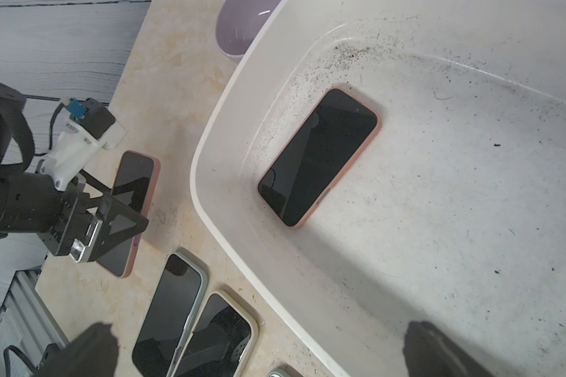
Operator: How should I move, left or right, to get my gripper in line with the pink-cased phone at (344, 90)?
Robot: right
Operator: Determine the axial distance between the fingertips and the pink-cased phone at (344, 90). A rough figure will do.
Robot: ~266 mm
